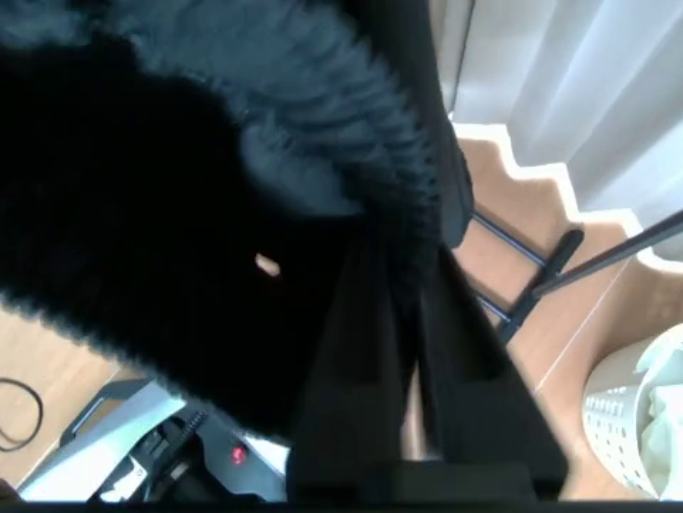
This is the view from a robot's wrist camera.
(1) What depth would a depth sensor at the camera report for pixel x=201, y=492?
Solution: 34.7 in.
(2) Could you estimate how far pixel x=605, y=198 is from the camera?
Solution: 41.0 in.
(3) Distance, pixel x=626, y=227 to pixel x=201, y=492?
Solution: 44.9 in.
